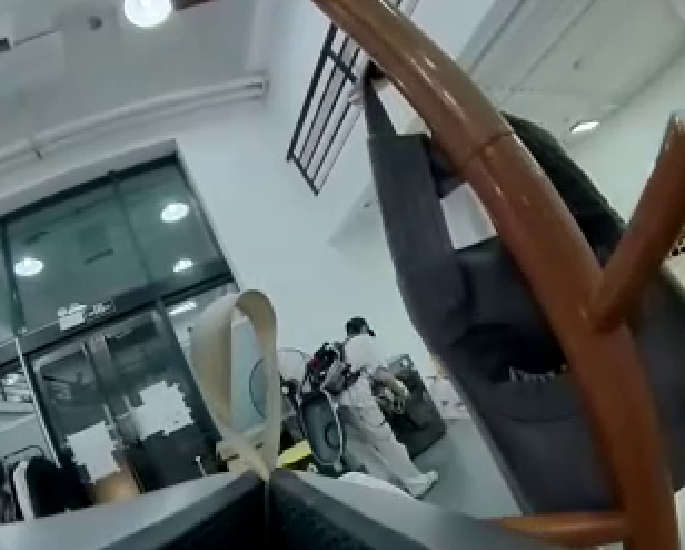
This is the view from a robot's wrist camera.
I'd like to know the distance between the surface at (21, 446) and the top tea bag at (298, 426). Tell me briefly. I can't spot any top tea bag.
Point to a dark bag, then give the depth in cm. (505, 301), 18 cm
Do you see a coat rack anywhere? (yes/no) yes
